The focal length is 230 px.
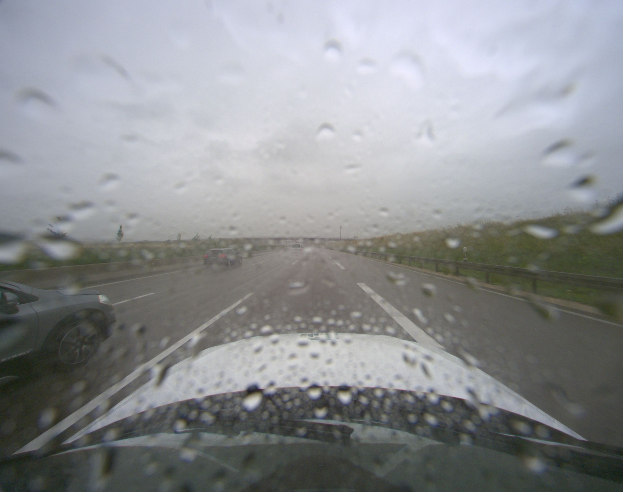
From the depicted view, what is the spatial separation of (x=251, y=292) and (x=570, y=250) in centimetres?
1384

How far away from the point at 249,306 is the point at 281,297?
112cm

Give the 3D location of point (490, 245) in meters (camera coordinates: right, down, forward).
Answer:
(11.74, 0.06, 15.71)

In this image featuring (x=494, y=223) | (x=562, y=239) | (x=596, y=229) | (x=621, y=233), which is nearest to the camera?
(x=621, y=233)

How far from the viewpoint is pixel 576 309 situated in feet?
17.2

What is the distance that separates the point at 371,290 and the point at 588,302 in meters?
5.52

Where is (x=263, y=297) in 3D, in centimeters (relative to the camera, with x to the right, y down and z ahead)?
(-153, 153, 680)

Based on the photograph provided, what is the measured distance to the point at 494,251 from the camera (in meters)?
14.8

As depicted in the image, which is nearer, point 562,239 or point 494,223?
point 562,239

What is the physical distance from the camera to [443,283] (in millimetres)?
8999

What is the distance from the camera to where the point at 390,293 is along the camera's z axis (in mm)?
7310

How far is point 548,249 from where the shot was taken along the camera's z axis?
37.3ft

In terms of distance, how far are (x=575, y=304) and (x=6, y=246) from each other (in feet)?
142

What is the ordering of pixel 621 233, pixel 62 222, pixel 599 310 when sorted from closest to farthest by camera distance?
pixel 599 310, pixel 621 233, pixel 62 222

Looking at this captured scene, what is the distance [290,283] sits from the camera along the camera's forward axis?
965 centimetres

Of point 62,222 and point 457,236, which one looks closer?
point 457,236

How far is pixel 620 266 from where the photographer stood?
8170 mm

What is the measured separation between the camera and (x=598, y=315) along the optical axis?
4.76 metres

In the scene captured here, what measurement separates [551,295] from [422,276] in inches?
177

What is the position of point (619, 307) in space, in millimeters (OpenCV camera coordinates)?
(7207, 1481, 5528)

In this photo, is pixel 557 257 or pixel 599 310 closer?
pixel 599 310

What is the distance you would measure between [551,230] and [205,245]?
26.1 metres

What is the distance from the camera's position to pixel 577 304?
18.8 ft
